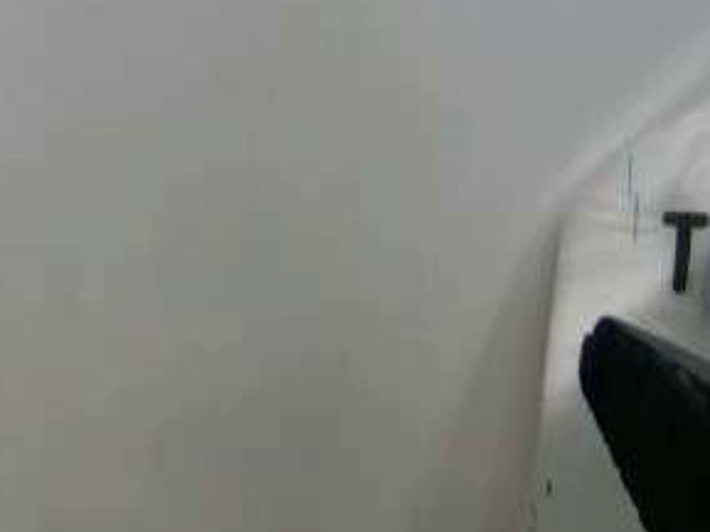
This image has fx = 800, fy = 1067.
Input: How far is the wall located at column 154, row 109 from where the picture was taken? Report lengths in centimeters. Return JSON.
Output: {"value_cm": 38.2}
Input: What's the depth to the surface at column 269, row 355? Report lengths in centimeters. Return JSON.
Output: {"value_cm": 41.2}
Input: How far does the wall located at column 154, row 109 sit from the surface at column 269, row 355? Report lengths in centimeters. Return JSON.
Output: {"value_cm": 11.0}
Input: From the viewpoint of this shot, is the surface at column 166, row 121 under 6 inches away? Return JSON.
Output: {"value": false}
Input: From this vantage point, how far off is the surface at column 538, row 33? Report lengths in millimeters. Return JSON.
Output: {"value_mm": 417}
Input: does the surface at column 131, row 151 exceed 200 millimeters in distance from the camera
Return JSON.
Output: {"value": true}
